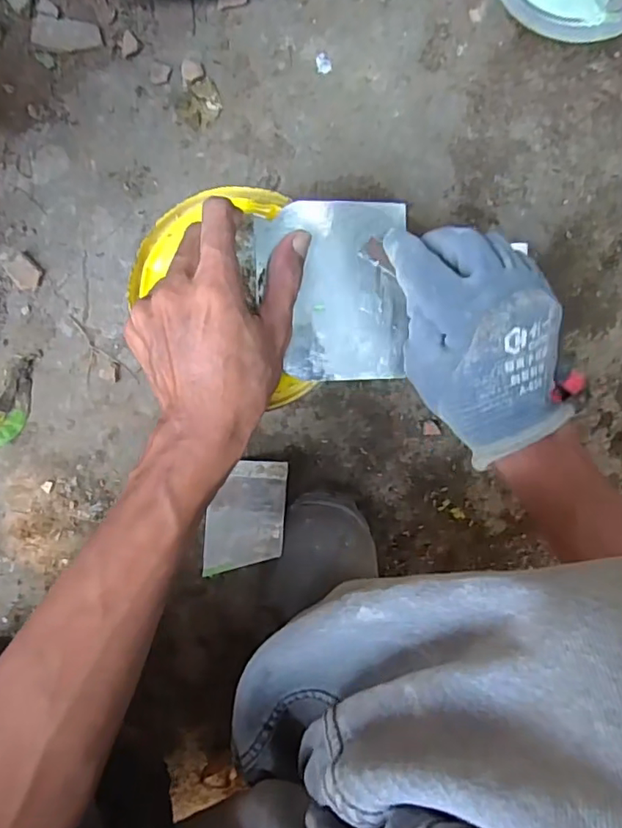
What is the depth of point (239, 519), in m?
0.519
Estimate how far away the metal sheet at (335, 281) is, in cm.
37.5
